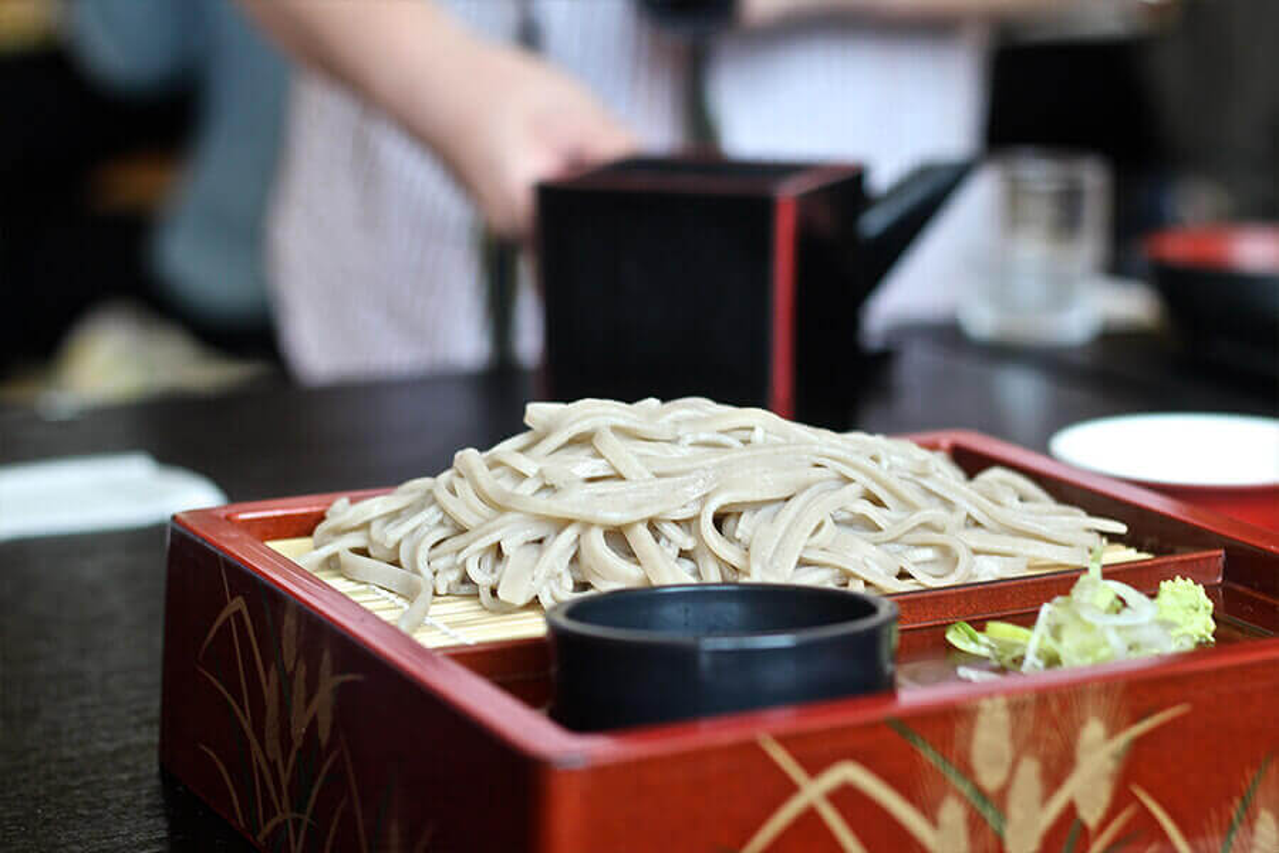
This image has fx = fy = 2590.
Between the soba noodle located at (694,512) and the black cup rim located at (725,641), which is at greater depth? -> the soba noodle
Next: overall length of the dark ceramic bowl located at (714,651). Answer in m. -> 0.067 m
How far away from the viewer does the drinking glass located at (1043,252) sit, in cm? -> 134.4 cm
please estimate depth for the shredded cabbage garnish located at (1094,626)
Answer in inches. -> 21.4 in
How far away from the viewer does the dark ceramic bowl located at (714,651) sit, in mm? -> 500 mm
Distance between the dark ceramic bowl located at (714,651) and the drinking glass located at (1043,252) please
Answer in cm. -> 87.7 cm
